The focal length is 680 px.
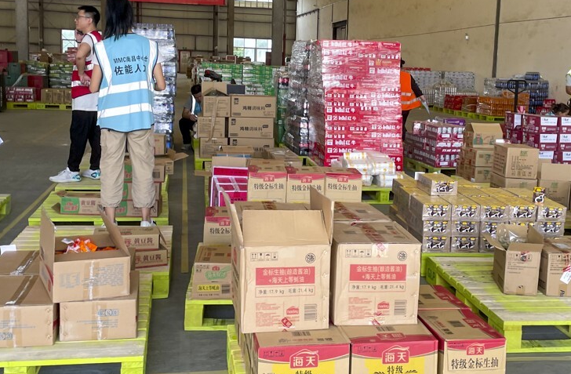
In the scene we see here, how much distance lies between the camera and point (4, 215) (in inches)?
241

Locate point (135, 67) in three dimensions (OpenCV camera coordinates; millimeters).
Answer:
(-1031, -818, 4671)

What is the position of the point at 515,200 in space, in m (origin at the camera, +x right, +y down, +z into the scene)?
(1.75, 0.10, 5.17)

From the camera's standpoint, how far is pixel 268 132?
29.2ft

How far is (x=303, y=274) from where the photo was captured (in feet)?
8.54

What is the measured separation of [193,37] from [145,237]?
36.3 m

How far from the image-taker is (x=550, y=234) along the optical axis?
5.00 m

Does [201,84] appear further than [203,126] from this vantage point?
Yes

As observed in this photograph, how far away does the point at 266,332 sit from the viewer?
259cm

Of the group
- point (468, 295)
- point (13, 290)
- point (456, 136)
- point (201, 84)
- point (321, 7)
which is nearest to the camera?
point (13, 290)

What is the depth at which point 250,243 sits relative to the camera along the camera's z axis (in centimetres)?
256

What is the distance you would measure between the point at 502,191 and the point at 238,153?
116 inches

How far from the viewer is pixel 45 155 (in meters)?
9.72

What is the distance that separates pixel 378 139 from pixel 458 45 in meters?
12.8

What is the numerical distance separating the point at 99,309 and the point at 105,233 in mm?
744

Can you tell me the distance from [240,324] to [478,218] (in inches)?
110

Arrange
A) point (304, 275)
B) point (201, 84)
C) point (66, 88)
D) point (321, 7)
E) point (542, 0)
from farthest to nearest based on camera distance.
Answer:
1. point (321, 7)
2. point (66, 88)
3. point (542, 0)
4. point (201, 84)
5. point (304, 275)

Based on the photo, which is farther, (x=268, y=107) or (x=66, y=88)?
(x=66, y=88)

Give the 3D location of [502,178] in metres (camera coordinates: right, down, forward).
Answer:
(2.12, -0.08, 6.63)

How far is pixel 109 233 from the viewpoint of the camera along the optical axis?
3633mm

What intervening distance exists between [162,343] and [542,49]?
13860 mm

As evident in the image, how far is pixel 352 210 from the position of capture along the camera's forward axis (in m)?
3.58

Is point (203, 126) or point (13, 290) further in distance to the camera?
point (203, 126)
